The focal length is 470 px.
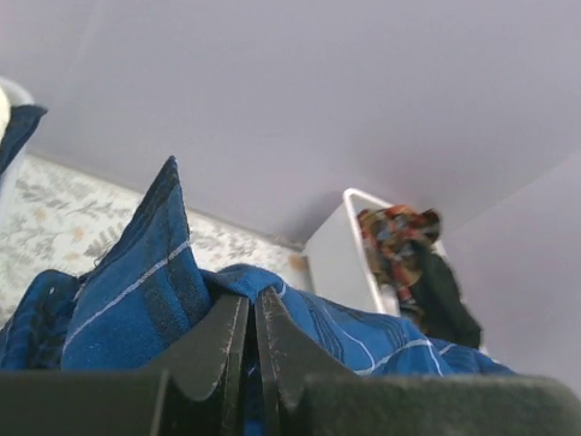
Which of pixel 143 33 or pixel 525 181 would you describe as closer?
pixel 143 33

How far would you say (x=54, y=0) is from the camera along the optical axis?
1.839 ft

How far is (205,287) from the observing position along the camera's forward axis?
13.3 cm

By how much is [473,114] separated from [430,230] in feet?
0.859

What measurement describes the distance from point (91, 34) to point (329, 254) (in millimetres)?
532

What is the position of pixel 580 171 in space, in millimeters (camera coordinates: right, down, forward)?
(533, -85, 904)

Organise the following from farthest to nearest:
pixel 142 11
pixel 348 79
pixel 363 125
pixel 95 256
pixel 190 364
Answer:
pixel 363 125 > pixel 348 79 > pixel 95 256 > pixel 142 11 > pixel 190 364

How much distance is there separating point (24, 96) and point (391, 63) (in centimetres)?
52.5

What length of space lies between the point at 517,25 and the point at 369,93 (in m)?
0.226

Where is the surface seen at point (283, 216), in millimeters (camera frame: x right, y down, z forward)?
(-14, -2, 941)

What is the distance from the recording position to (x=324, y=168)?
0.861 metres

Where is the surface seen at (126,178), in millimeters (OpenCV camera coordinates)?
(-279, -67, 785)

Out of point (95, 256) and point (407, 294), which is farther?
point (407, 294)

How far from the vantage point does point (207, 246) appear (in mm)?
820

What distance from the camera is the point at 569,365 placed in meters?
0.805

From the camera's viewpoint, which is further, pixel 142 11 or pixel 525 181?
pixel 525 181

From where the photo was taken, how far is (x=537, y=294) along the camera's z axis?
88.5cm

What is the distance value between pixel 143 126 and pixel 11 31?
0.700 feet

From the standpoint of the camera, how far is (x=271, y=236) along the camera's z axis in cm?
96.5

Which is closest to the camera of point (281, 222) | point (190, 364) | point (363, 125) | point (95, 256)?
point (190, 364)

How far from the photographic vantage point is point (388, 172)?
2.952 ft

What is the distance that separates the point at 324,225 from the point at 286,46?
1.204 feet

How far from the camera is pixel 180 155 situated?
2.544 ft
